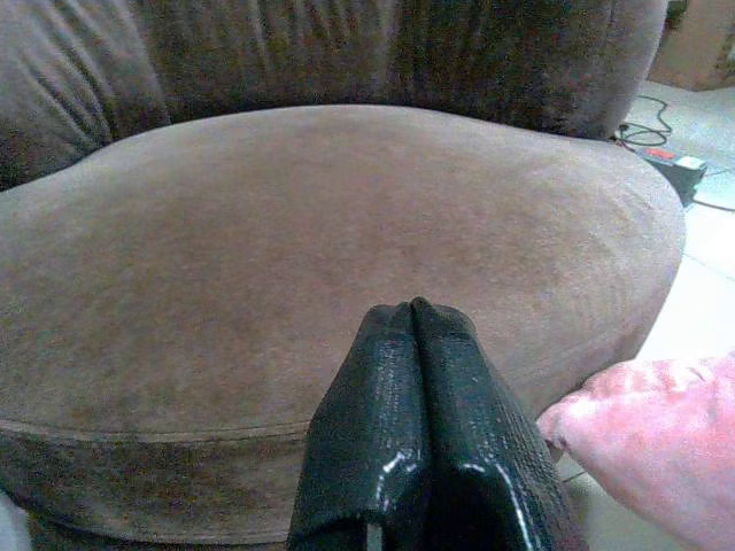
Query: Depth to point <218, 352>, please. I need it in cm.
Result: 26.2 centimetres
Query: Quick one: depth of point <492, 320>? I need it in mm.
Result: 297 millimetres
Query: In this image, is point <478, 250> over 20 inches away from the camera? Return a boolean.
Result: false
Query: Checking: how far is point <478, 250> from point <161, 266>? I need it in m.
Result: 0.210 metres
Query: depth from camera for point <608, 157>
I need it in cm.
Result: 51.1 centimetres
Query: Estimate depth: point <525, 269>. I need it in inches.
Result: 12.7 inches
